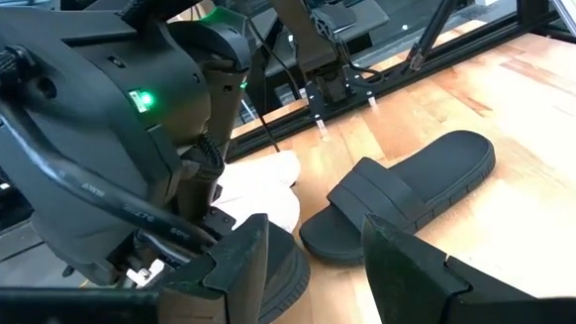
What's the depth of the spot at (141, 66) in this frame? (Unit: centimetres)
~12.1 cm.
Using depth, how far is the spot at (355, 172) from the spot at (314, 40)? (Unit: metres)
~0.279 m.
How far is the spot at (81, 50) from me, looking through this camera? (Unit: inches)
~4.3 in.
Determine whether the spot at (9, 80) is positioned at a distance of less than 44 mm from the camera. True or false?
False.
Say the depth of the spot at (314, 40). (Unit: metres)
~0.540 m.
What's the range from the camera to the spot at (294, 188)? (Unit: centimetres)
~51.0 cm.
